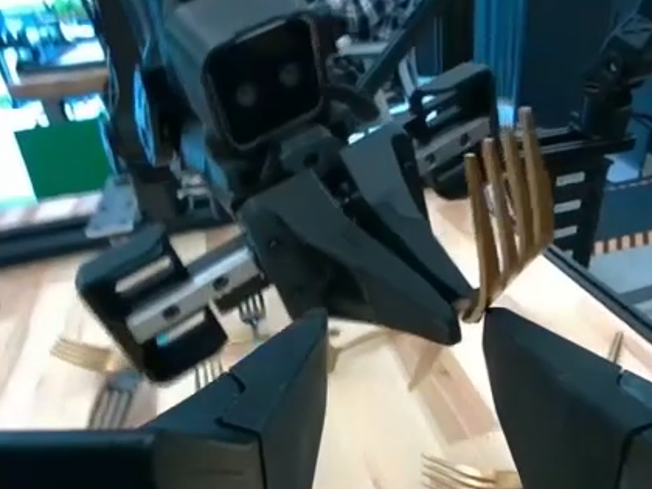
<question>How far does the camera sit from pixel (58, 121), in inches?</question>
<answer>64.0 in</answer>
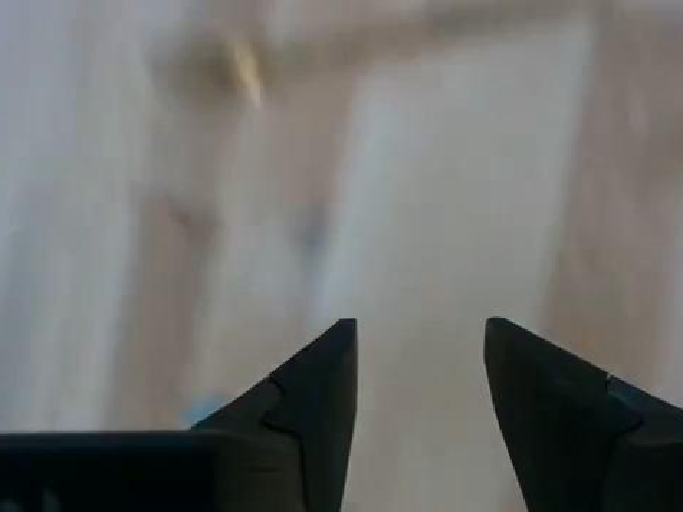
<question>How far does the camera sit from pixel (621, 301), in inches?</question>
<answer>6.7 in</answer>
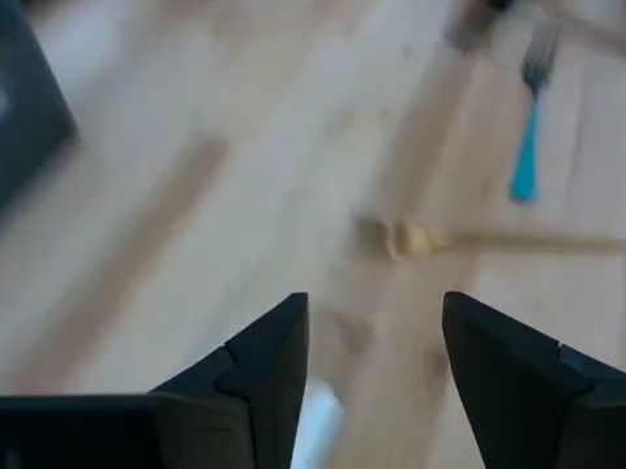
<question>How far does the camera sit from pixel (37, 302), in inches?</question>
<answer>9.4 in</answer>
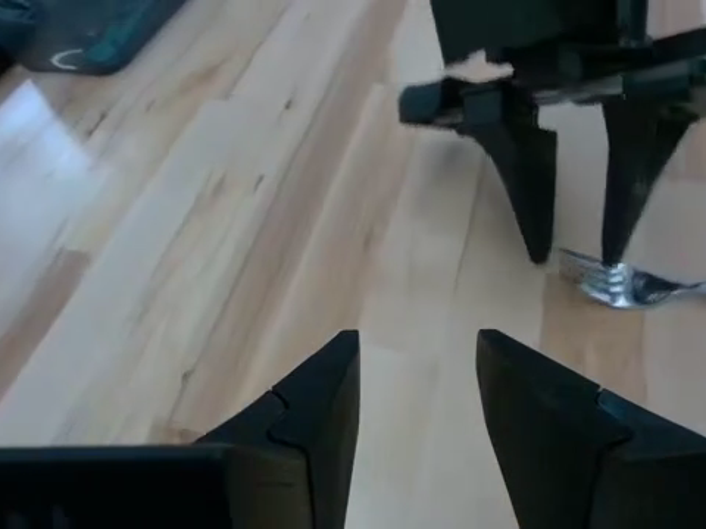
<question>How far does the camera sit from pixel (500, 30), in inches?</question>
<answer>6.6 in</answer>
